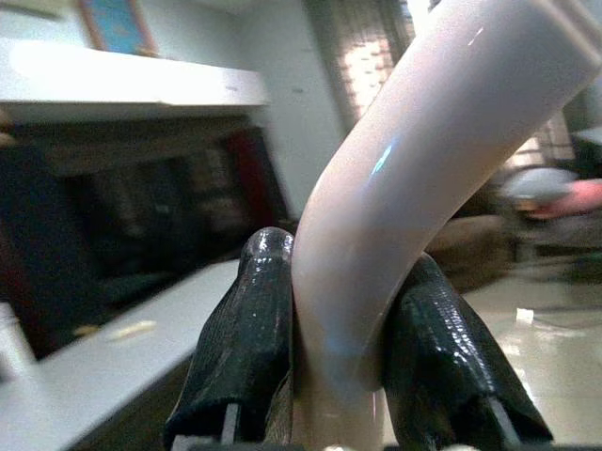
curved cream dustpan handle (x, y): (423, 150)
